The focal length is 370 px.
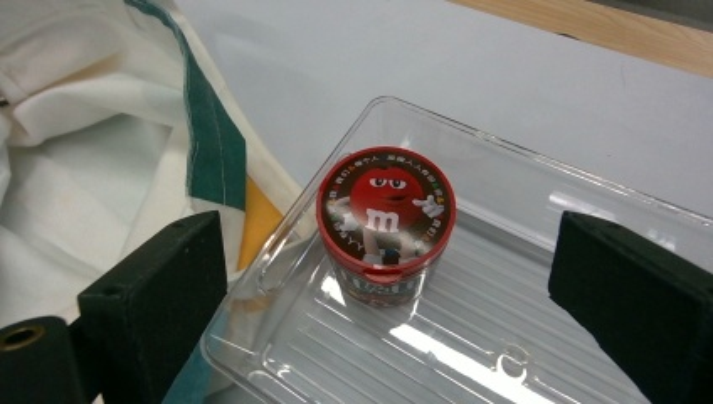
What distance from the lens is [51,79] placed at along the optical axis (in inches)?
10.33

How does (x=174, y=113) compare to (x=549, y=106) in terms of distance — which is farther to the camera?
(x=549, y=106)

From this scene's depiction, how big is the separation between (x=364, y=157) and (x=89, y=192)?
0.744ft

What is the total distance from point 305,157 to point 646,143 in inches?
9.96

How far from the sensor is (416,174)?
17.3 centimetres

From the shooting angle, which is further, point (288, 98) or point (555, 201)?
point (288, 98)

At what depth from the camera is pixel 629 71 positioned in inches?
11.88

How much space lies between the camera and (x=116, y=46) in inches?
10.74

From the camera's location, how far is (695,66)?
321 mm

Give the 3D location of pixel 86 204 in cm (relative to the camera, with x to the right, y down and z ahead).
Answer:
(-20.0, 0.2, 27.0)

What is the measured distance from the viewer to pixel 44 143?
295 mm

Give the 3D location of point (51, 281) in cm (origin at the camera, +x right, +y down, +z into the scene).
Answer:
(-19.5, 5.2, 23.3)

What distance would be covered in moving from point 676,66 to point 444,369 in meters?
0.339

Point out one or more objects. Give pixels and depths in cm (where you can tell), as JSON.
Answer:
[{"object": "clear plastic tray", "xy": [538, 209]}, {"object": "red-lidded round candy tub", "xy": [385, 226], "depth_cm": 16.1}]

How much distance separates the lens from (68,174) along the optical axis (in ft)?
0.927

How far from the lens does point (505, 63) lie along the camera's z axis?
0.314 metres

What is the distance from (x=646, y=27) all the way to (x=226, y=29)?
0.407 metres

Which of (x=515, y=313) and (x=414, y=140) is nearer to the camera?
(x=515, y=313)
